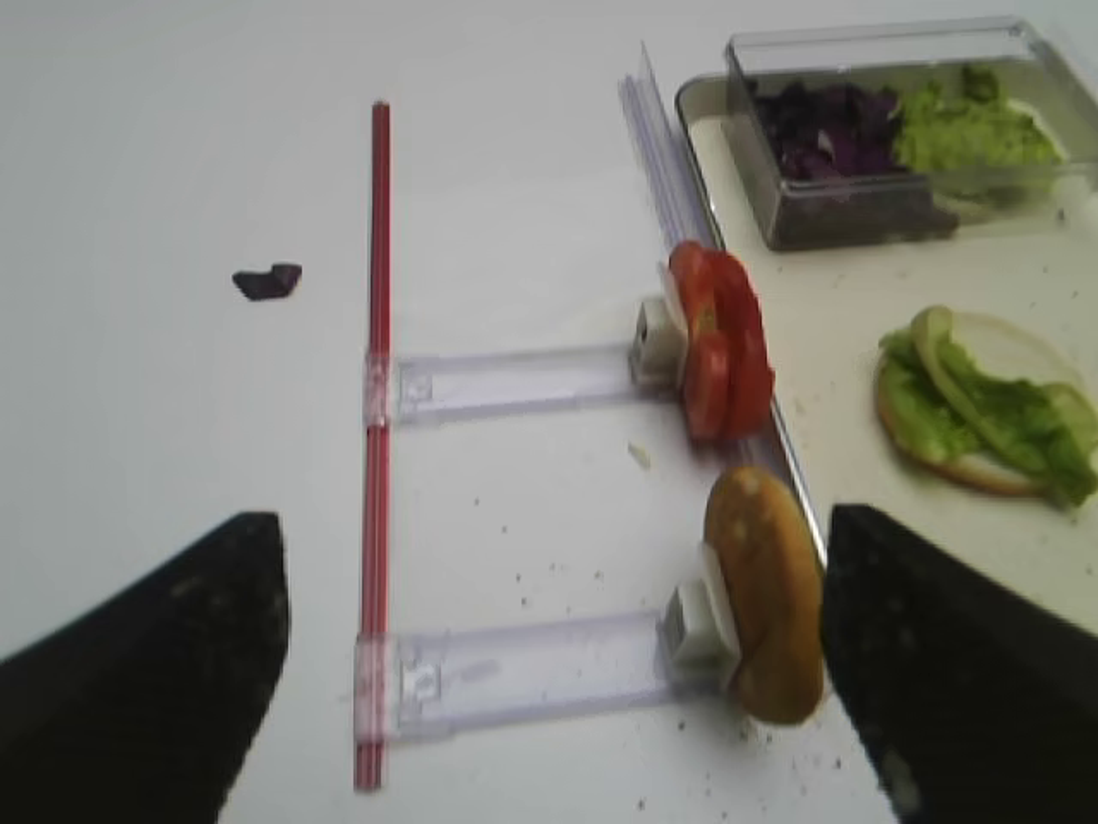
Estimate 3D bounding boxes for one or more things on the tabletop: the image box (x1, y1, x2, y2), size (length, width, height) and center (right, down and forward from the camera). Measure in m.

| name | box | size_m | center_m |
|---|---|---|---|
| red tomato slice | [683, 331, 733, 439] | [0.034, 0.015, 0.056] | [0.070, -0.004, 0.378] |

